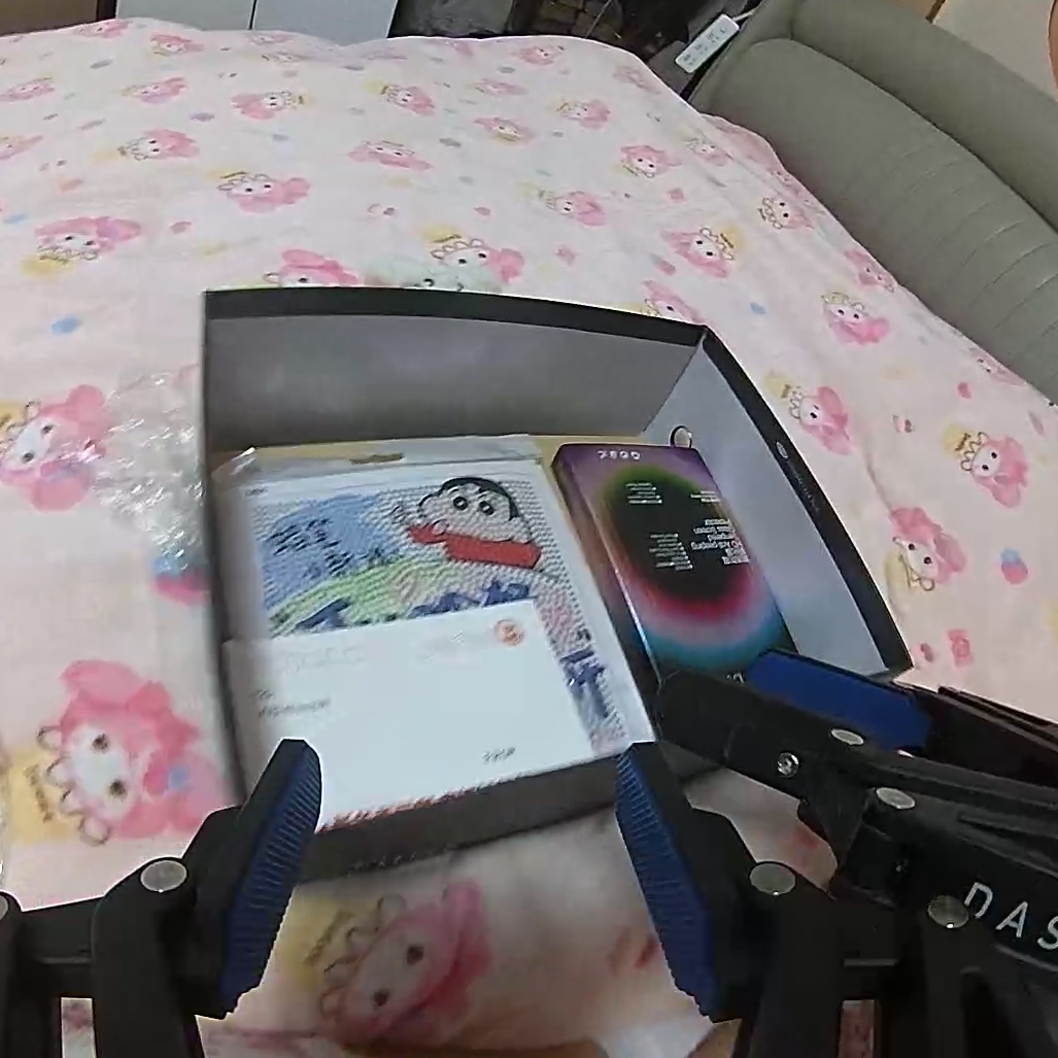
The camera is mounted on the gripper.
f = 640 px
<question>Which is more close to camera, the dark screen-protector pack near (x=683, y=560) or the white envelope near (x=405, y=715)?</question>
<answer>the white envelope</answer>
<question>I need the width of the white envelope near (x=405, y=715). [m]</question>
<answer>~0.076 meters</answer>
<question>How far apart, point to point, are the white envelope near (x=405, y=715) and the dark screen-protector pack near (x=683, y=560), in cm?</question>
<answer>~17.5 centimeters</answer>
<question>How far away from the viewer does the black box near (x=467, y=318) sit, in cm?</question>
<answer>~30.4 centimeters</answer>
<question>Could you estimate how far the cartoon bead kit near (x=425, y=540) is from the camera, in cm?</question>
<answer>~29.0 centimeters</answer>
